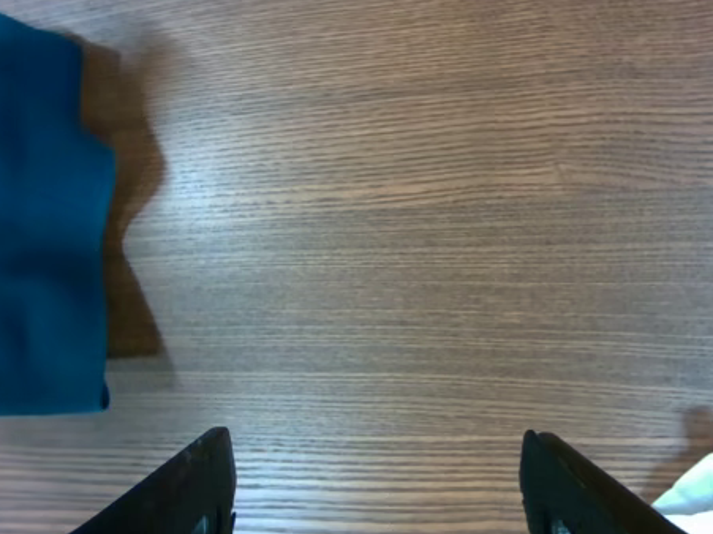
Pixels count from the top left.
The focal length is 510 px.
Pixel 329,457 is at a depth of 27.5 centimetres.
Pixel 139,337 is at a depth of 29.0 centimetres.
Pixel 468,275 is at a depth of 24.4 centimetres.
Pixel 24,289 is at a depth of 25.8 centimetres.
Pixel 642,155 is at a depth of 21.9 centimetres.
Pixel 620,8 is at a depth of 21.3 centimetres.
